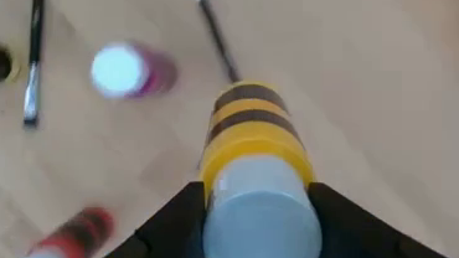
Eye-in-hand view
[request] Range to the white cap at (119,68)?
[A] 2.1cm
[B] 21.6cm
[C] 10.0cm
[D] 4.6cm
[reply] B
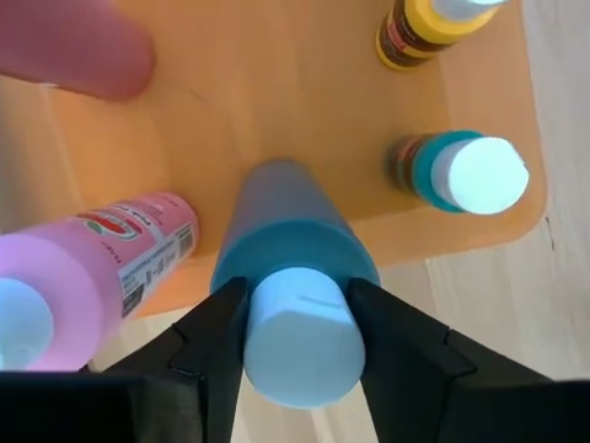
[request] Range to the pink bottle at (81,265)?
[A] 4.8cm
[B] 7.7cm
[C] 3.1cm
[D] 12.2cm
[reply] D
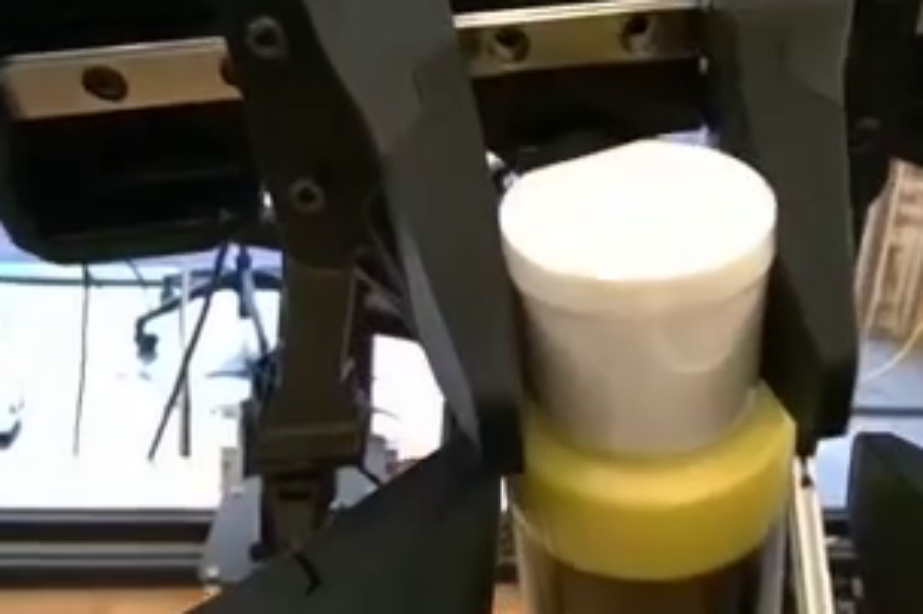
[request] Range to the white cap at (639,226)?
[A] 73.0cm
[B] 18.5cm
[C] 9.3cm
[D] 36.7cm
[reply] C
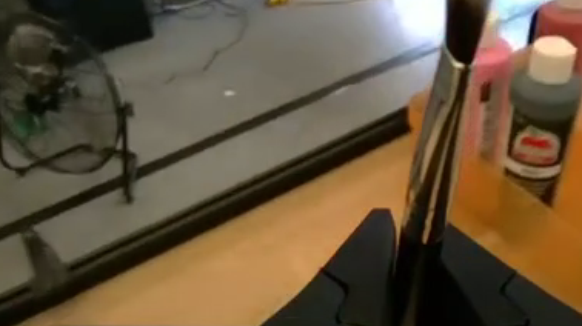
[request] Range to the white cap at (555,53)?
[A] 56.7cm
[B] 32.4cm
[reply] B
